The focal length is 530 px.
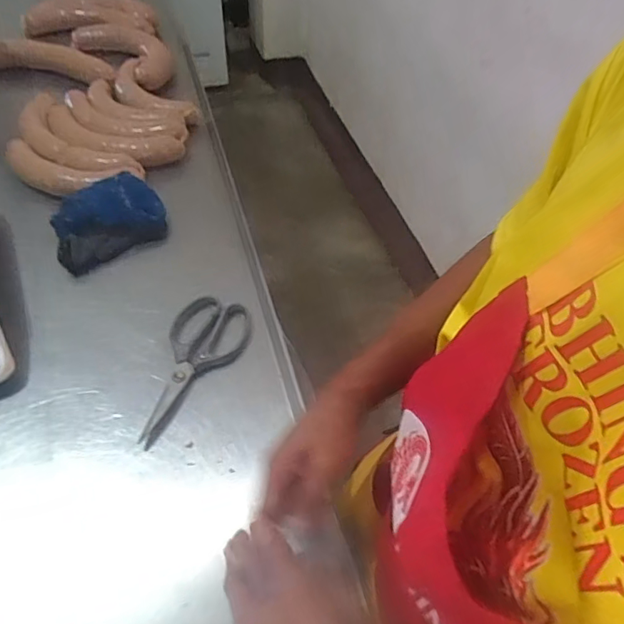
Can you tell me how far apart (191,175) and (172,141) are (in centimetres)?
6.6

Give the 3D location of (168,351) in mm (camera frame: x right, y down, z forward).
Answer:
(-172, 48, 635)

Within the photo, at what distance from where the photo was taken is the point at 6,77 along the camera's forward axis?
3.378 ft

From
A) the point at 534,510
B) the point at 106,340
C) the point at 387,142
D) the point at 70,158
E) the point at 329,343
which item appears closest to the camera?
the point at 534,510

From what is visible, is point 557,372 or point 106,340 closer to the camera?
point 557,372

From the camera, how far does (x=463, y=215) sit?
6.086ft

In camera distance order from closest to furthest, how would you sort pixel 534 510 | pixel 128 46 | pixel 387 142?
1. pixel 534 510
2. pixel 128 46
3. pixel 387 142

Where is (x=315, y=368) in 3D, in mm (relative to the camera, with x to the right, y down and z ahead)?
(12, 219, 2034)

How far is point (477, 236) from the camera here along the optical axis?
1.885 meters

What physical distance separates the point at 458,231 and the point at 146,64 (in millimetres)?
1230

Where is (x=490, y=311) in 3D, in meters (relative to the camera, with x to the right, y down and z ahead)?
(0.107, 0.000, 0.316)

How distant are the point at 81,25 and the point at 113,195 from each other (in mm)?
599

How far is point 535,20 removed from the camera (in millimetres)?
1253

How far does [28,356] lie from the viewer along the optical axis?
61.3cm

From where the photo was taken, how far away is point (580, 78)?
55.97 inches

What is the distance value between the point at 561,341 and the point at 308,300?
5.466 ft

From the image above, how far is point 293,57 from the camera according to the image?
8.822 feet

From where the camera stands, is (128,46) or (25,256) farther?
(128,46)

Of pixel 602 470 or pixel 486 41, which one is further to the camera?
pixel 486 41

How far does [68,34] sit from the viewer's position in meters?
1.140

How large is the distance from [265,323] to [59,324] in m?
0.256

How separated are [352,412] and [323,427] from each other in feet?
0.096

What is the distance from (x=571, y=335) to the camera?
249 mm
